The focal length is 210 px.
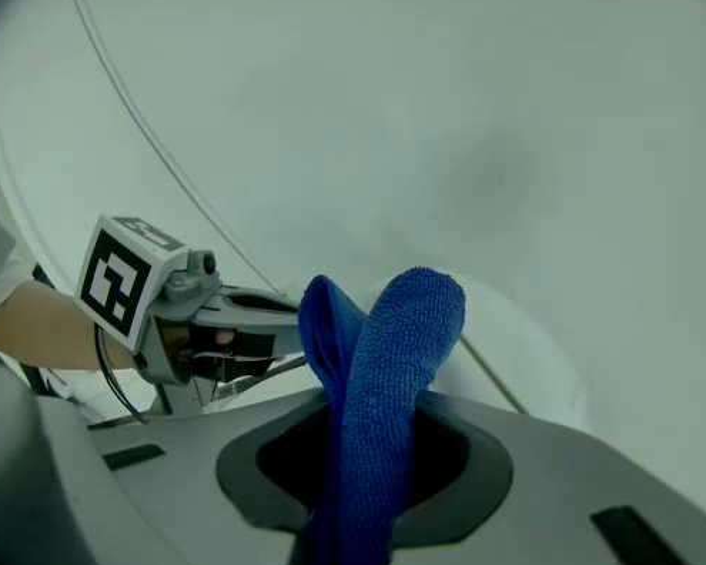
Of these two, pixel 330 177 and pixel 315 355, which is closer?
pixel 315 355

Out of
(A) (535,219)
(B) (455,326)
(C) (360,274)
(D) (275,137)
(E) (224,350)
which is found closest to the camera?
(B) (455,326)

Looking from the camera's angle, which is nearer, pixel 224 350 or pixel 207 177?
pixel 224 350

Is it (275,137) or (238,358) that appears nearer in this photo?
(238,358)

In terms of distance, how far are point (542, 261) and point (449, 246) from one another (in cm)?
34.5

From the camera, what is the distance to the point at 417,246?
31.52 inches

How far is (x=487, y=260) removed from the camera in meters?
0.518

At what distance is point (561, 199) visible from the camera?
0.255 metres

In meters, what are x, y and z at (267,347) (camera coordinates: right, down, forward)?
(-0.065, 0.049, 0.156)

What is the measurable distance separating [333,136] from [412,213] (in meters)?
0.369

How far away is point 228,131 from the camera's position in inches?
19.47

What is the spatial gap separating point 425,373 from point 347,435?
4.1cm

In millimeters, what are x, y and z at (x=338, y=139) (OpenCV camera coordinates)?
(-48, -424, 572)

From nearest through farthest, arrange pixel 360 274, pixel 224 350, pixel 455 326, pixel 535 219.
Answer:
pixel 455 326
pixel 224 350
pixel 535 219
pixel 360 274

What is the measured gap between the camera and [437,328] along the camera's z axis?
0.094 meters

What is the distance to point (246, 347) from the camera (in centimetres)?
15.1

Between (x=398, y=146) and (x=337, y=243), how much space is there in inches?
14.95

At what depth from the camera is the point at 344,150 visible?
1.945ft

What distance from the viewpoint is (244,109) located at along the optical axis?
472 millimetres

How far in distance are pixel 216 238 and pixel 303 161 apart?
374mm

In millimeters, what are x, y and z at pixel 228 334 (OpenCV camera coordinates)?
(-93, 38, 149)

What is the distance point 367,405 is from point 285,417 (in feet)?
0.100

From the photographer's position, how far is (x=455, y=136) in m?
0.412
